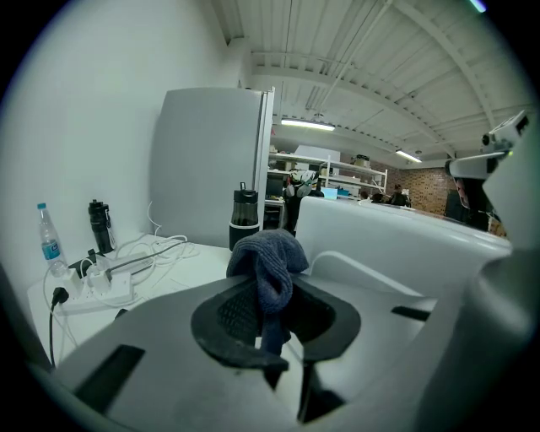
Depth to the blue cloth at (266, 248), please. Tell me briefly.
Roughly 0.085 m from the viewpoint.
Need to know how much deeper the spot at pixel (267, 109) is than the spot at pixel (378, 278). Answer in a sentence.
The spot at pixel (267, 109) is farther by 0.425 m.
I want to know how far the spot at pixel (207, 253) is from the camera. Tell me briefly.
Depth: 0.455 m.
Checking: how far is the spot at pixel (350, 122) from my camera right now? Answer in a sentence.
It's about 2.525 m away.
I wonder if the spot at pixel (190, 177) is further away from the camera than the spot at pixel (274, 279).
yes
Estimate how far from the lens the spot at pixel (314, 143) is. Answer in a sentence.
The depth is 3.234 m.
